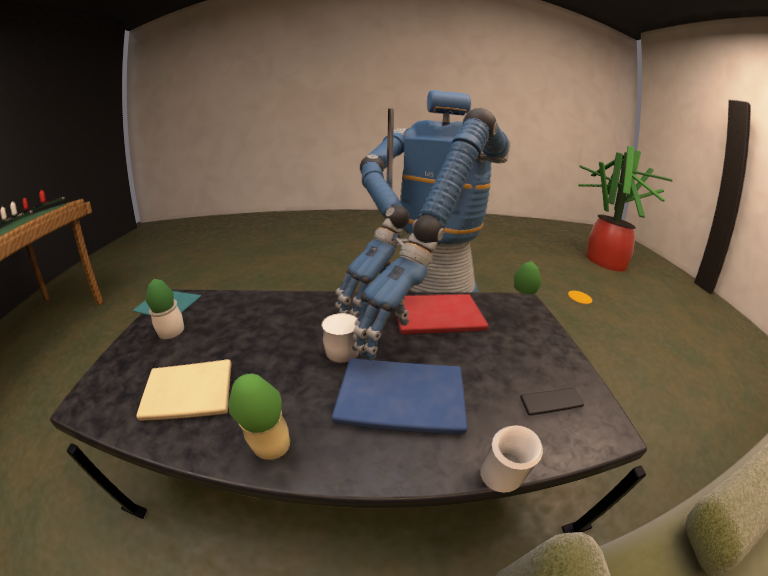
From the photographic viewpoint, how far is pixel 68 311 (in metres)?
1.77

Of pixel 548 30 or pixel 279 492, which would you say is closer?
pixel 279 492

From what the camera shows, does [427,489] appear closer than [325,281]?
Yes

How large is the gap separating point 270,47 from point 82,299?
3.98 meters

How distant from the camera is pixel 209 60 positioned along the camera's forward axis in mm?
3268

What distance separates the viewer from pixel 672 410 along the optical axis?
1.07 metres

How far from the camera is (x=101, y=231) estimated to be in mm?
3234

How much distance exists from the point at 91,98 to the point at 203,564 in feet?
17.81

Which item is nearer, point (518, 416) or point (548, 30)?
point (518, 416)

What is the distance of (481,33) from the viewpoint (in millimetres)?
3227

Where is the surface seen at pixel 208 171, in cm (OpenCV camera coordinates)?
(-275.8, -183.1, 410.4)

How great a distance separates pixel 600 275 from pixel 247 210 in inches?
189.66

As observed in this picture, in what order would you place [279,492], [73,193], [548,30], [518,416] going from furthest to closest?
[548,30], [73,193], [518,416], [279,492]

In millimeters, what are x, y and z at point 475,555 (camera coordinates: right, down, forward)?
(287, 839, 688)

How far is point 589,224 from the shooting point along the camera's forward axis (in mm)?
4537

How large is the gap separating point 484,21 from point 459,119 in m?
1.66

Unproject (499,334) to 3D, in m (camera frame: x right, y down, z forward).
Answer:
(0.387, 0.156, 0.983)

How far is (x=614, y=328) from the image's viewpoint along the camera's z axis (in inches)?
70.34

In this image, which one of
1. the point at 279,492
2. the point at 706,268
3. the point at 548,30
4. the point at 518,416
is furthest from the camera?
the point at 548,30

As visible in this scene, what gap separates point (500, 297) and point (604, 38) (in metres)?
5.54

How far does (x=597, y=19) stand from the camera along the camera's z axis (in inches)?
110.15

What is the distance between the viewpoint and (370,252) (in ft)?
3.25

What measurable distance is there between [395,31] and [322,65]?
3.708 feet
